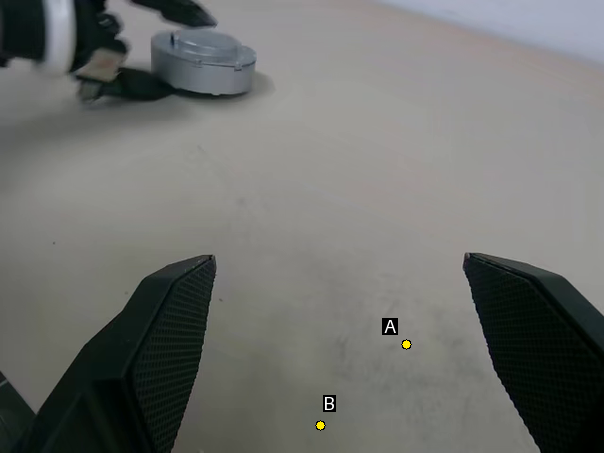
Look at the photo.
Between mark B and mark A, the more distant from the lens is mark A.
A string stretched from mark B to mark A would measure 5.2 cm.
